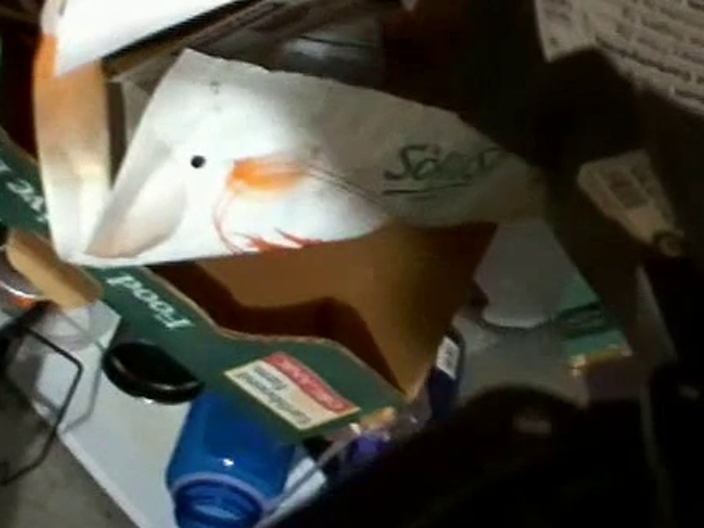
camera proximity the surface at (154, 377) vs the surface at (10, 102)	the surface at (10, 102)
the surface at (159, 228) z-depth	61.7 cm
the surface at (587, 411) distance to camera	12.9 cm
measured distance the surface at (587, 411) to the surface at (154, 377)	81.9 cm
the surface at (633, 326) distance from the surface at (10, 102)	52.2 cm
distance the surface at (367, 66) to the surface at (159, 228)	13.8 cm
